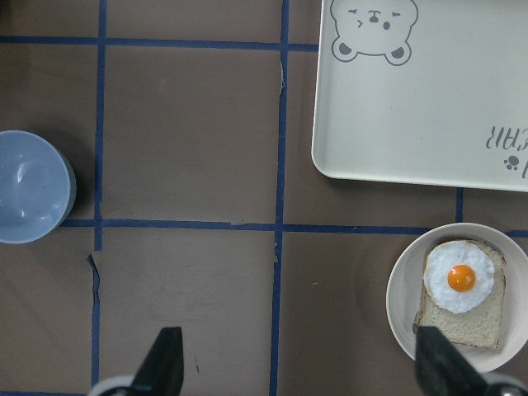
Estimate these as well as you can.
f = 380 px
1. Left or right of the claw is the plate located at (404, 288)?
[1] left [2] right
2
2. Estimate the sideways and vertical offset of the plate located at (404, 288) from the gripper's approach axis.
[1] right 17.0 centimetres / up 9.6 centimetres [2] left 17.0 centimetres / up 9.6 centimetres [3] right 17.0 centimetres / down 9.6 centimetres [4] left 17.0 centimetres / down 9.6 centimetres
3
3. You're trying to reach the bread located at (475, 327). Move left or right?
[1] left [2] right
2
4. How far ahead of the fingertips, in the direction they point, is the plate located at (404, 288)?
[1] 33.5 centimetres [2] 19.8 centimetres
1
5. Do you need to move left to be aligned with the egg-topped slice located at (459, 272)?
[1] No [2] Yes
1
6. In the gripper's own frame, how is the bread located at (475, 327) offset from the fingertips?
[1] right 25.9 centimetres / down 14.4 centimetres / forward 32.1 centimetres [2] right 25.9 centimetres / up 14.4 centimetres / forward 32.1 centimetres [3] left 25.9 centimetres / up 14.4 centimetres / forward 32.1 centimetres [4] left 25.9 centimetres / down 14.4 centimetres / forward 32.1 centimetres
1
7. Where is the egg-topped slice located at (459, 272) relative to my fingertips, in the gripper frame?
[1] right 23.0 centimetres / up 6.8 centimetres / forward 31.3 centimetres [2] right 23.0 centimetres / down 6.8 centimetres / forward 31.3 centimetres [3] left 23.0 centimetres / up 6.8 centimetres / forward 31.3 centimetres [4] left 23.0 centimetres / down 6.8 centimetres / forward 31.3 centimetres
2
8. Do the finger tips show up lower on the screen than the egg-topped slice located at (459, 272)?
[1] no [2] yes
2
